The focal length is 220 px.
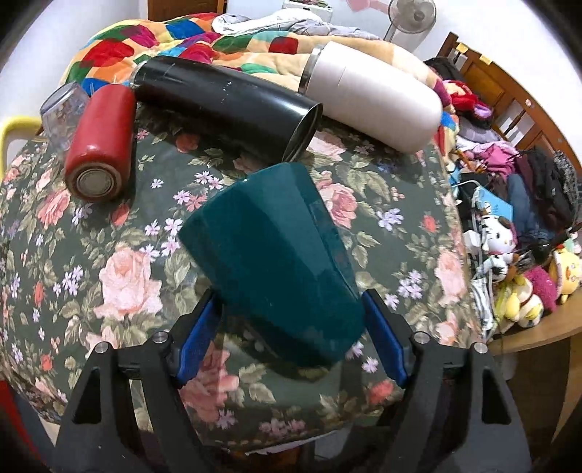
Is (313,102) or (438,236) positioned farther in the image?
(438,236)

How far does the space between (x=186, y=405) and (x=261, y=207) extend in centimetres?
13.2

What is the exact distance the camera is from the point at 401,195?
7.70 inches

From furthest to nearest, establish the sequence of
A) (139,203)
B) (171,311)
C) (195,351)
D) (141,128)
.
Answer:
1. (141,128)
2. (139,203)
3. (171,311)
4. (195,351)

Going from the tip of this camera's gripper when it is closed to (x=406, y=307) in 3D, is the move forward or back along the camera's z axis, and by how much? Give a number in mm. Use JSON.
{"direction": "forward", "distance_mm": 20}

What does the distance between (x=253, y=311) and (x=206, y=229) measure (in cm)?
3.7

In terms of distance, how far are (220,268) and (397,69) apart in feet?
0.766

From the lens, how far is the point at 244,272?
79 mm

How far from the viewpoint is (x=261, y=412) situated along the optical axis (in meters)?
0.106

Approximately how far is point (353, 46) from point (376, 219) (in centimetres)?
55.7

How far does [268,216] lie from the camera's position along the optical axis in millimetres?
73

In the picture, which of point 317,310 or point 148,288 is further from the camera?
point 148,288

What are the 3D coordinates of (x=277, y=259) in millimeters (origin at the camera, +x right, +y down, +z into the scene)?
(-5, 9, 76)

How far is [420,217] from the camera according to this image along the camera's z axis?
189 millimetres

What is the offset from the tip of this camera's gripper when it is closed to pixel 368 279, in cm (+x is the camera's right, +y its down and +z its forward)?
(5.7, -0.2, 2.4)

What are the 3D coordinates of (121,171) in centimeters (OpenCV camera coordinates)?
(-12.3, -4.5, 12.3)

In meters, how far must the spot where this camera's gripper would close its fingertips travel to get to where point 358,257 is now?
0.061

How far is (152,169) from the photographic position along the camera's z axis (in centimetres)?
15.9

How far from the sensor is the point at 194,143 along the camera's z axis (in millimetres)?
176

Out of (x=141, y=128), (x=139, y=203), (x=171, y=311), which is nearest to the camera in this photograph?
(x=171, y=311)

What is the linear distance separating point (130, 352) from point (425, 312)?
0.638ft

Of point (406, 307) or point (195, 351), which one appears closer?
point (195, 351)

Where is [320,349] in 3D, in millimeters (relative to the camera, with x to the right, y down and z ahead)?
(13, 51, 90)

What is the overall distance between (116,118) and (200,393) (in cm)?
20.7

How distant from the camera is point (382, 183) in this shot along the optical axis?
7.71 inches

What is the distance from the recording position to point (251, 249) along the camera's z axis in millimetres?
76

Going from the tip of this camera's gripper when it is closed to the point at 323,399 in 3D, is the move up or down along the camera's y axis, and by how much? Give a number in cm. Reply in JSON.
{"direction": "down", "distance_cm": 7.3}
